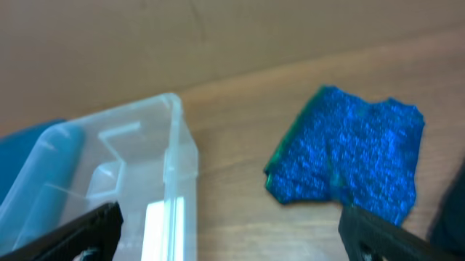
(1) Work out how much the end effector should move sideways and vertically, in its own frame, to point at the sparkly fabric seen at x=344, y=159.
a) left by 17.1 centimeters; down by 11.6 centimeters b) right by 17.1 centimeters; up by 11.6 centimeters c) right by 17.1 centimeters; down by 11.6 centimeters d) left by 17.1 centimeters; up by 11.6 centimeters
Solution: c
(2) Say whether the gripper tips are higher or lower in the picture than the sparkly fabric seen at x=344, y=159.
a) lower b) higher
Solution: a
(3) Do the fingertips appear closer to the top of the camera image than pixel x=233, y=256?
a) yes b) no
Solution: a
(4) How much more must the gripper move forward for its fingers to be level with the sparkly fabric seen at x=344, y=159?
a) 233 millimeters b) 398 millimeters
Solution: a
